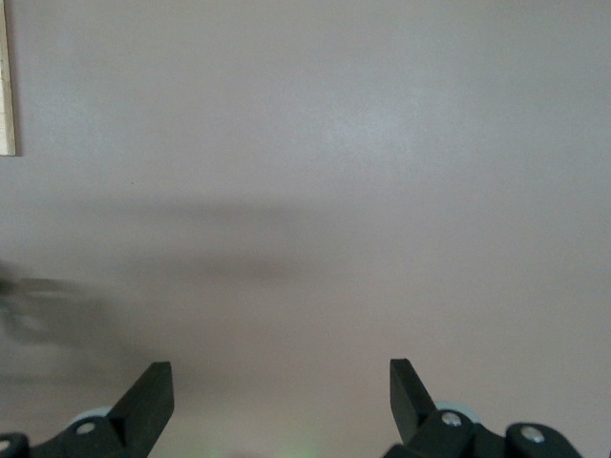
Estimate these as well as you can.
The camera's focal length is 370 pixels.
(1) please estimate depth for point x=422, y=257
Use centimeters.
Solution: About 61 cm.
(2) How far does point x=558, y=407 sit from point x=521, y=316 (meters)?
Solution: About 0.19 m.
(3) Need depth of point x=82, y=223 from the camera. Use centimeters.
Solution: About 61 cm.
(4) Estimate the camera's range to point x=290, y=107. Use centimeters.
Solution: About 57 cm.
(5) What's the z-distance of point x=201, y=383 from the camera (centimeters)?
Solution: About 65 cm.
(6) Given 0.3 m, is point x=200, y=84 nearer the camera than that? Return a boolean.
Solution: False
